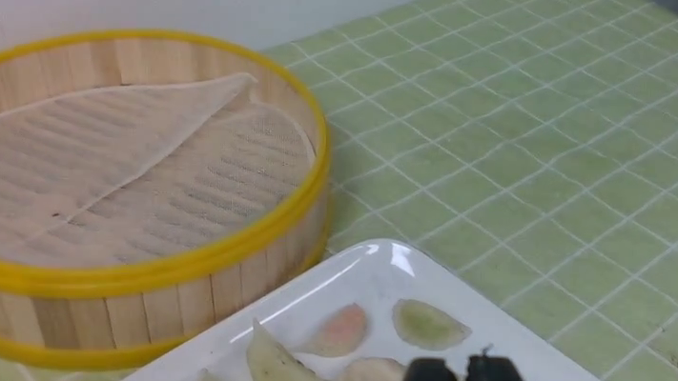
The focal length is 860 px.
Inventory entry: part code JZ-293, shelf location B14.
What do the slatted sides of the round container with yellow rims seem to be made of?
Light-coloured wood or bamboo
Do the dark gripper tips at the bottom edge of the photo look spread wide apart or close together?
The dark gripper tips look close together, with only a small gap between them.
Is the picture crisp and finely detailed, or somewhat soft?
The picture is somewhat soft, with fine details looking a little blurry.
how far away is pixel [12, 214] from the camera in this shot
~563 millimeters
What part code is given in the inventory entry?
The part code is JZ-293.
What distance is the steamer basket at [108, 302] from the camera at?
~474 millimeters
